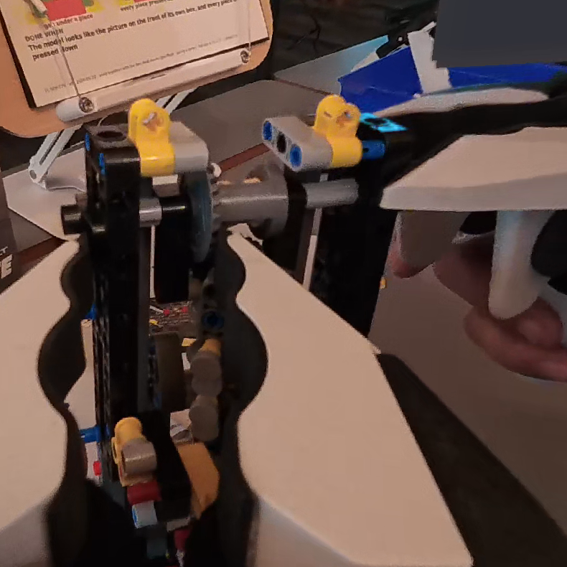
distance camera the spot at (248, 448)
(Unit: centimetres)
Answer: 7.8
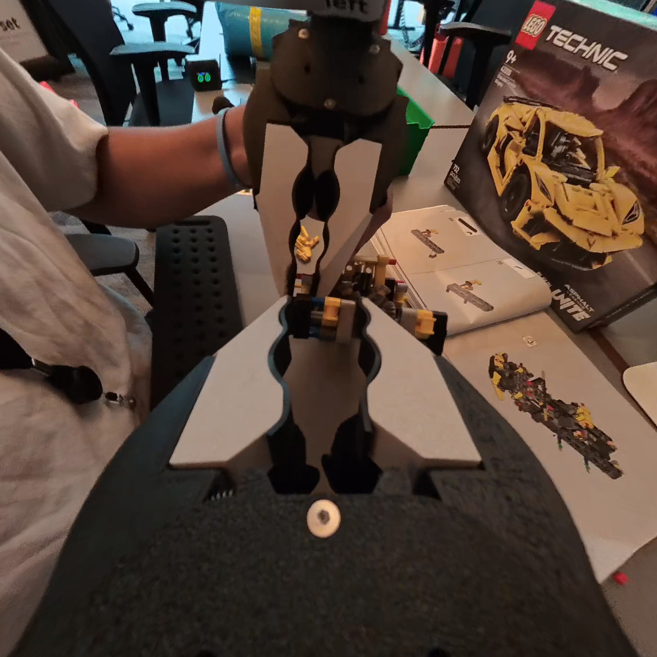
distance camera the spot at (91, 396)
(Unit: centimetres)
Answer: 23.0
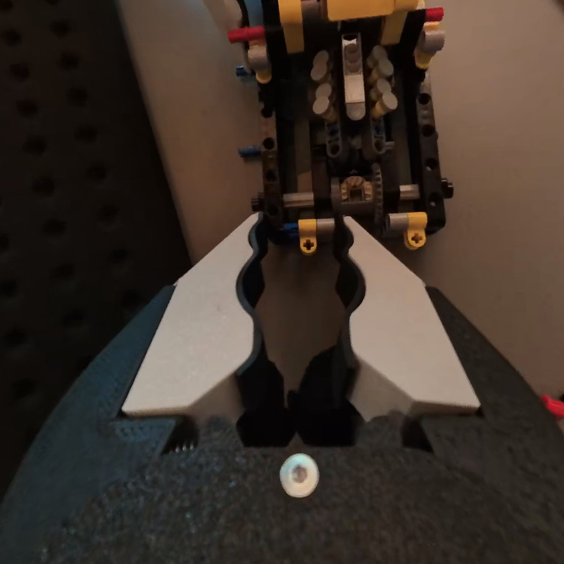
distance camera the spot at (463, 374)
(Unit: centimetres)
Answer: 6.8
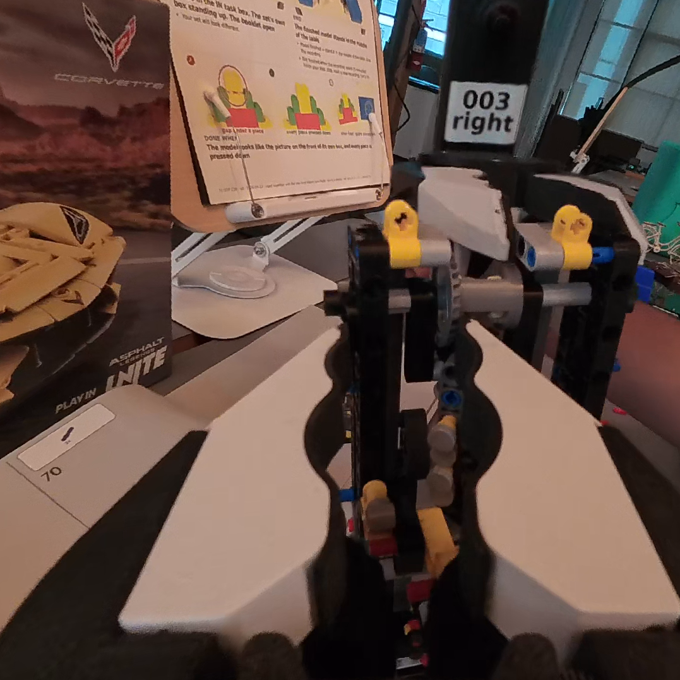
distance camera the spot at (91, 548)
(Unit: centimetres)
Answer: 7.5
